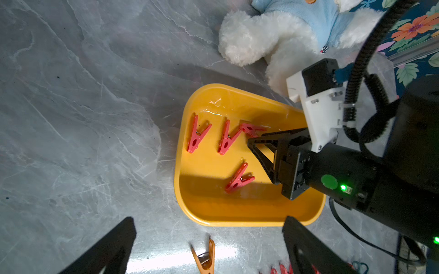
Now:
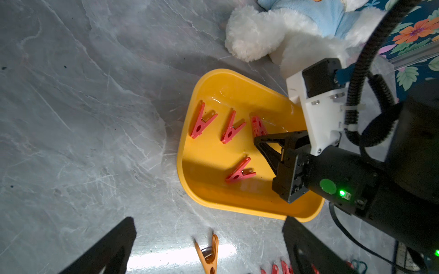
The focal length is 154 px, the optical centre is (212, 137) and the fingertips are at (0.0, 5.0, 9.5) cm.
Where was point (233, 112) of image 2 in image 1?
[227, 121]
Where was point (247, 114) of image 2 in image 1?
[242, 121]
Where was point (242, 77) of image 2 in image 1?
[234, 90]
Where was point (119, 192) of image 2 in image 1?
[114, 200]
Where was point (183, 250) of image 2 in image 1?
[180, 256]
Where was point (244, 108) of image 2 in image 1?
[238, 116]
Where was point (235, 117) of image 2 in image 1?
[230, 126]
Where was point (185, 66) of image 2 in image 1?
[179, 71]
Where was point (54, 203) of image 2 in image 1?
[49, 213]
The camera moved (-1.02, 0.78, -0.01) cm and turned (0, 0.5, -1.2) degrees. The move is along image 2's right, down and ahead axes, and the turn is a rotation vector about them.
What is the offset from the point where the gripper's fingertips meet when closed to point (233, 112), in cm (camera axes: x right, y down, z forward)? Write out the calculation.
Same point in image 1: (227, 121)
Lens distortion: small
Corrected for the turn = (227, 121) rotated by (0, -0.5, 1.2) degrees = (226, 121)
Disparity in y = 121 - 112 = 9 px, too small to triangulate
Estimated depth: about 26.1 cm
Right of the camera: about 3.5 cm
Down from the camera: about -4.0 cm
From the fingertips = (right, down, depth) - fingertips = (3.5, -4.0, 26.1) - (0.0, 5.0, 9.5) = (3.5, -9.0, 16.6) cm
Would the fingertips close on that exact spot? no
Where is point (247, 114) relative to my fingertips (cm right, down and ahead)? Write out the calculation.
Same point in image 1: (242, 121)
Lens distortion: small
Corrected for the turn = (242, 121) rotated by (0, -0.5, 1.2) degrees = (241, 122)
Disparity in y = 122 - 114 = 8 px, too small to triangulate
Estimated depth: about 27.2 cm
Right of the camera: about 6.2 cm
Down from the camera: about -3.9 cm
From the fingertips = (right, down, depth) - fingertips = (6.2, -3.9, 27.2) - (0.0, 5.0, 9.5) = (6.2, -8.9, 17.7) cm
Would the fingertips close on that exact spot? no
